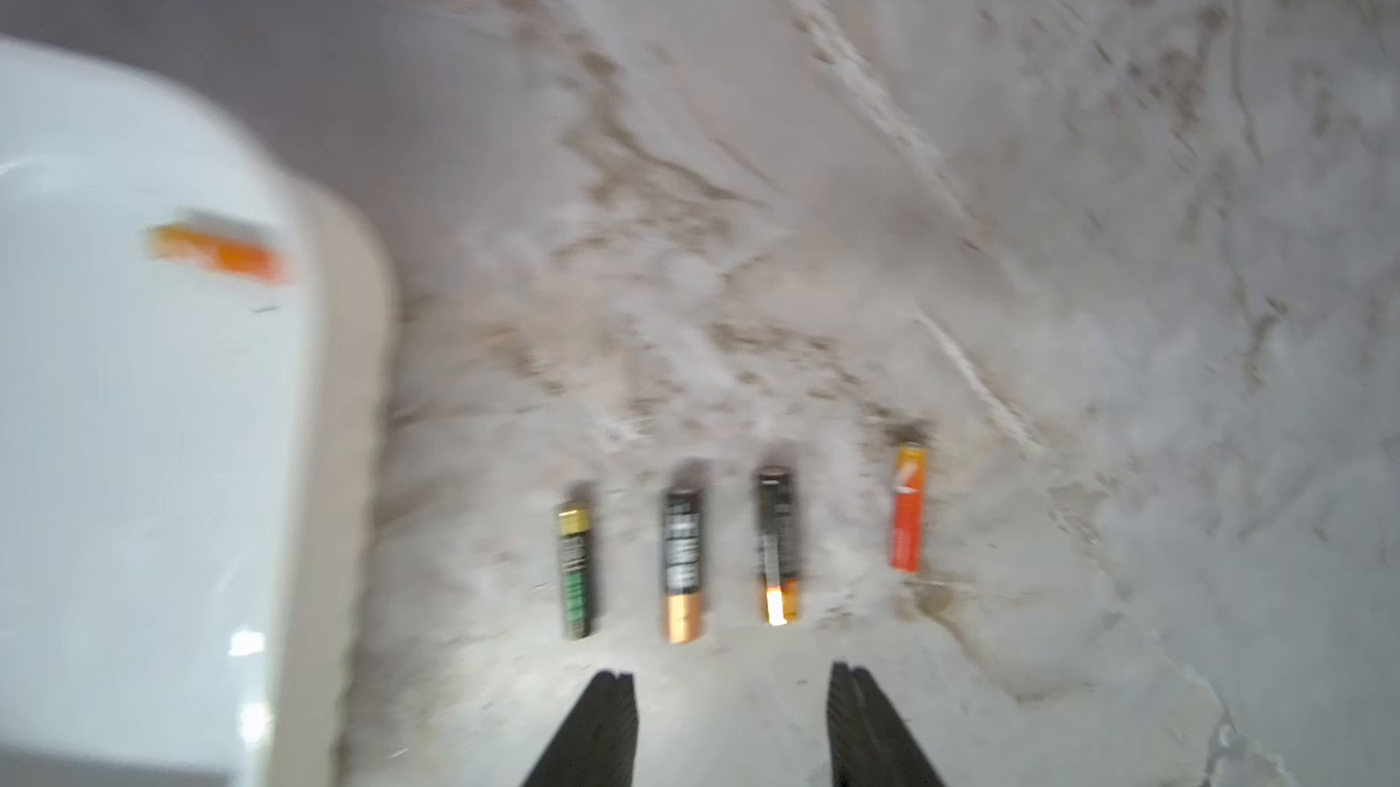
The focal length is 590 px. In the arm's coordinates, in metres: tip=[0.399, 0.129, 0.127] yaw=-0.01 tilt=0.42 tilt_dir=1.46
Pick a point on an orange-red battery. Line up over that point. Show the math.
Orange-red battery: pixel (912, 456)
Where the gripper would land: (721, 497)
Error right in the picture ≈ 0.066 m
Error up in the picture ≈ 0.016 m
Picture right, in the arm's axes = (cos(yaw), sin(yaw)) = (cos(-0.01), sin(-0.01)) = (1.000, -0.010)
Picture up, in the arm's axes = (-sin(yaw), cos(yaw)) = (0.010, 1.000)
Move = error right × picture right + error up × picture up = 0.066 × (1.000, -0.010) + 0.016 × (0.010, 1.000) = (0.066, 0.015) m
Target = tip + move = (0.399, 0.129) + (0.066, 0.015) = (0.465, 0.144) m
Length of the move = √(0.066² + 0.015²) = 0.068 m
Lined up before the move (within 0.02 m)? 0.068 ≥ 0.02, so no
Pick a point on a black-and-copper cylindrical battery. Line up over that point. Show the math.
Black-and-copper cylindrical battery: pixel (684, 511)
Where the gripper would land: (721, 497)
Error right in the picture ≈ -0.013 m
Error up in the picture ≈ -0.001 m
Picture right, in the arm's axes = (cos(yaw), sin(yaw)) = (cos(-0.01), sin(-0.01)) = (1.000, -0.010)
Picture up, in the arm's axes = (-sin(yaw), cos(yaw)) = (0.010, 1.000)
Move = error right × picture right + error up × picture up = -0.013 × (1.000, -0.010) + (-0.001) × (0.010, 1.000) = (-0.013, -0.001) m
Target = tip + move = (0.399, 0.129) + (-0.013, -0.001) = (0.386, 0.128) m
Length of the move = √((-0.013)² + (-0.001)²) = 0.013 m
Lined up before the move (within 0.02 m)? 0.013 < 0.02, so yes
